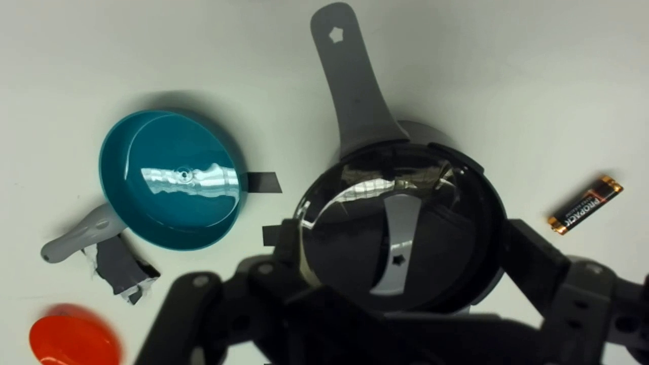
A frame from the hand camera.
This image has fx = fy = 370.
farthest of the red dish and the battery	The red dish
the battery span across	2 cm
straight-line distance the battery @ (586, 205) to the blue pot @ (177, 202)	31 cm
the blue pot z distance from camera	31 cm
